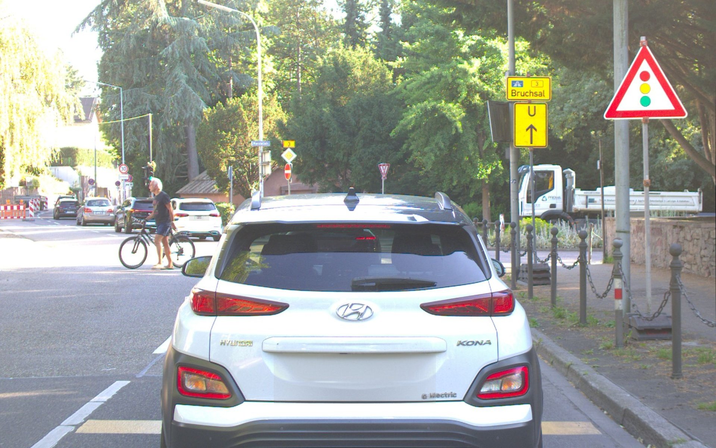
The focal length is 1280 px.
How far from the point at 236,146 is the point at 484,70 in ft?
53.2

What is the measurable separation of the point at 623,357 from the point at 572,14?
41.4 ft

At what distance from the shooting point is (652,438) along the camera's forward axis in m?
8.21

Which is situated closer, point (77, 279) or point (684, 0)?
point (684, 0)

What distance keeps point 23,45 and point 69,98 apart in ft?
11.1

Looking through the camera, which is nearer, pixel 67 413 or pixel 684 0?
pixel 67 413

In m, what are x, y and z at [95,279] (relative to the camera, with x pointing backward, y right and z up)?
(-22.70, -4.63, -1.06)

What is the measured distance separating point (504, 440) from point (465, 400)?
236 mm

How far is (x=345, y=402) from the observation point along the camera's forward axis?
5442 millimetres

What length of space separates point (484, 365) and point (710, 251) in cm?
1681

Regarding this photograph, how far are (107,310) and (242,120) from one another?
50.9 meters

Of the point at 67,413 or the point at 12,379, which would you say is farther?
the point at 12,379

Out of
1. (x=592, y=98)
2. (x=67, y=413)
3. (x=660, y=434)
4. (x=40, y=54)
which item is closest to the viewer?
(x=660, y=434)

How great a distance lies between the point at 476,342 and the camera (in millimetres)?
5501

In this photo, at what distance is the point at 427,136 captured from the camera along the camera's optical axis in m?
59.1

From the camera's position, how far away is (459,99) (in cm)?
5775

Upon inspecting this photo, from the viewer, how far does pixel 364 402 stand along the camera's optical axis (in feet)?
17.8

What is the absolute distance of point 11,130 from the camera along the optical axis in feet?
126

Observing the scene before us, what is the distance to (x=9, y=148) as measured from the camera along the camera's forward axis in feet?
127

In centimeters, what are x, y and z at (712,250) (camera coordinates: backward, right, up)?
(-2140, 598, -52)

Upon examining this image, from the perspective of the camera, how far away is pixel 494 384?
5482 mm

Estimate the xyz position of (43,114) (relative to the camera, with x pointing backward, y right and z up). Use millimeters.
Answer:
(-33453, -8171, 2742)

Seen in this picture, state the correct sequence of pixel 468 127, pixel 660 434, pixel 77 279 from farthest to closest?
1. pixel 468 127
2. pixel 77 279
3. pixel 660 434
